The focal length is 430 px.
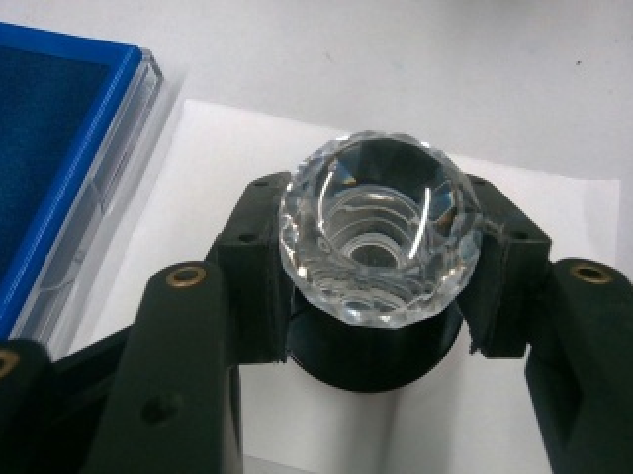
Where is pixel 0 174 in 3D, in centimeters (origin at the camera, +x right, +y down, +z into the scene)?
(-9.4, -1.9, 13.3)

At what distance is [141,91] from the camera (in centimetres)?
14.9

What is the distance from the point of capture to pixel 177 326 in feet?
0.215

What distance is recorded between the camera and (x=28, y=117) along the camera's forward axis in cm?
14.0

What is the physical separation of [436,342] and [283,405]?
0.046 meters

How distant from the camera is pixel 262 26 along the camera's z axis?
167 mm

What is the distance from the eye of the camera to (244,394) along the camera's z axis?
0.399 feet

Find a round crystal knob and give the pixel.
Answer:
(378, 236)

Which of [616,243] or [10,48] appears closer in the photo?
[616,243]

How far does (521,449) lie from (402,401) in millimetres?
34

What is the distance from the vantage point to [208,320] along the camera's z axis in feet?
0.219

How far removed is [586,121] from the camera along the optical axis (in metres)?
0.145

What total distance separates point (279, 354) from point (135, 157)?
9.7 centimetres

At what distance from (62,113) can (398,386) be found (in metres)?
0.132

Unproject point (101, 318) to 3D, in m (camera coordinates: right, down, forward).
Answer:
(-0.063, 0.024, 0.131)

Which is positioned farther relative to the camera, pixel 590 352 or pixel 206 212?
pixel 206 212

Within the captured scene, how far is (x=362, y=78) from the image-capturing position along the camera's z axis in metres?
0.157

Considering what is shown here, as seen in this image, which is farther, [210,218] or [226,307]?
[210,218]
